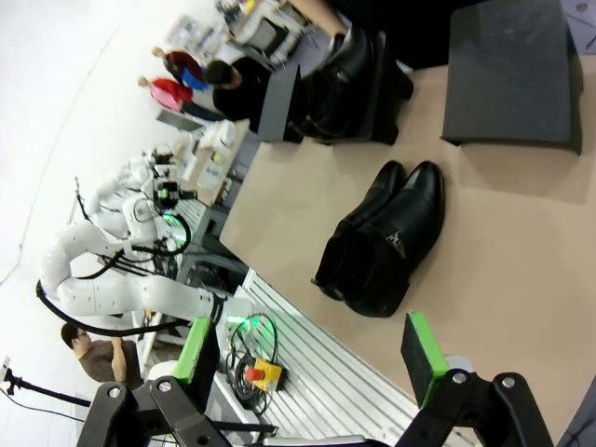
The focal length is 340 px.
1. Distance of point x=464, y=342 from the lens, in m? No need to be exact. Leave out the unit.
0.40
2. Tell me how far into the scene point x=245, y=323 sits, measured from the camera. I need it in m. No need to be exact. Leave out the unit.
1.09
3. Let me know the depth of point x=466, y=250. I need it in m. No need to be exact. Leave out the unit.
0.45
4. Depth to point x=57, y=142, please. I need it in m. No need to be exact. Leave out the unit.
3.81
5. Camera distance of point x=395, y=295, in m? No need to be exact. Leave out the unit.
0.50
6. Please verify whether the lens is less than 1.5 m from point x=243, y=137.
no
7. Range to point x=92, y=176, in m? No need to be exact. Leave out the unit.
4.22
